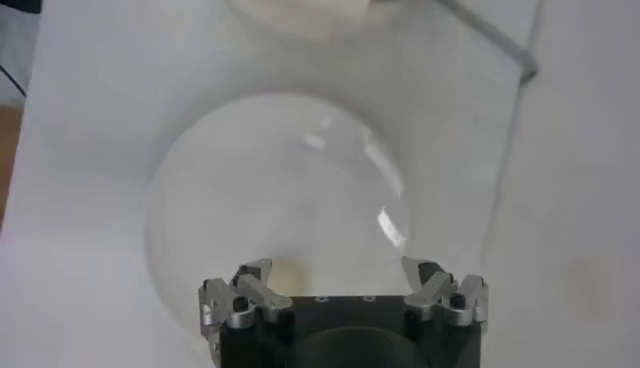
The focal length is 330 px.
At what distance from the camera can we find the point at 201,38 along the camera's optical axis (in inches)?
14.22

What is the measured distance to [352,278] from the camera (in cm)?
42.9

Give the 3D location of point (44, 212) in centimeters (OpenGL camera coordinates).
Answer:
(-28.7, -2.3, -33.6)

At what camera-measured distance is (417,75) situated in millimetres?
435

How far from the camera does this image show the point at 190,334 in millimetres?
379

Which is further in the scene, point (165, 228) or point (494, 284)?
point (494, 284)

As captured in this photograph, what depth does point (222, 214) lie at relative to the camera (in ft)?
1.244

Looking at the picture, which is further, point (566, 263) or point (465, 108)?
point (566, 263)

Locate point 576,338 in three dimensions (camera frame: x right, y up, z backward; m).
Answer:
(0.428, -0.250, -0.550)

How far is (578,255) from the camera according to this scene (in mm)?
539

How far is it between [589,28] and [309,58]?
1.483 ft

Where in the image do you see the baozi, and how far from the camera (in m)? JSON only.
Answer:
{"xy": [287, 273], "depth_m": 0.407}

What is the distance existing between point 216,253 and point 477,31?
454 mm

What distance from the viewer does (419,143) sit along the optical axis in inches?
17.51

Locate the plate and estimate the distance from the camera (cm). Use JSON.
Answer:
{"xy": [279, 189], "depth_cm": 39.5}

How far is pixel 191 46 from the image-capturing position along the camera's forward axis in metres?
0.360

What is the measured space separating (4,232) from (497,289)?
0.618 meters

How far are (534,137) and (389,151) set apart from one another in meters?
0.247

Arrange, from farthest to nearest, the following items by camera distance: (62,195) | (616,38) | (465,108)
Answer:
(616,38) > (465,108) > (62,195)
